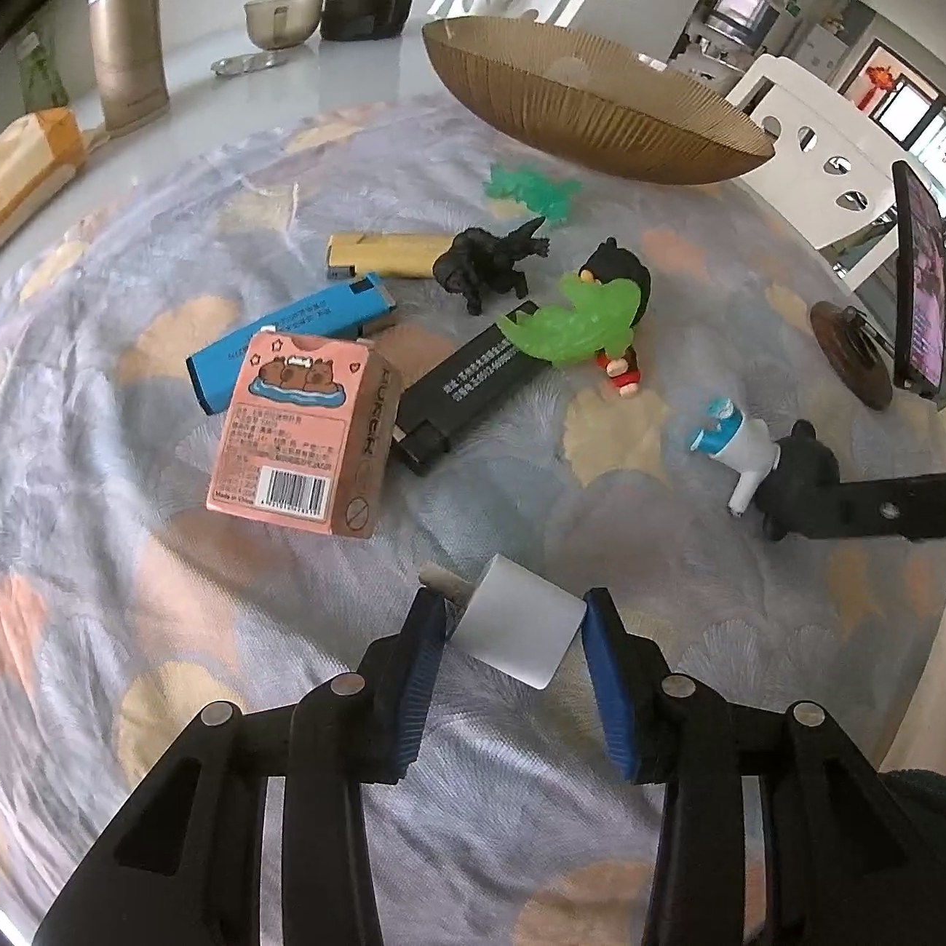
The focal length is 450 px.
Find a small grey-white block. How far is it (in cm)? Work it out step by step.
Pixel: (517, 632)
Opposite edges: (494, 668), (542, 579)
Apparent size = sqrt((542 - 494)^2 + (668 - 579)^2) = 101 px
Actual size: about 2.6 cm
Depth = focal length * actual size / apparent size = 450 * 2.6 / 101 = 11.6 cm
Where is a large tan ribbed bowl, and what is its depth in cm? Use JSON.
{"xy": [586, 109], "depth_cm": 15.9}
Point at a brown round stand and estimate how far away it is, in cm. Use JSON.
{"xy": [843, 359], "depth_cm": 22.8}
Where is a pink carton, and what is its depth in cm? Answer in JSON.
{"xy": [297, 430], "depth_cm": 11.3}
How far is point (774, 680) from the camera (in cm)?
14.4
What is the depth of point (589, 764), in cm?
12.0
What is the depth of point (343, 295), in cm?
14.8
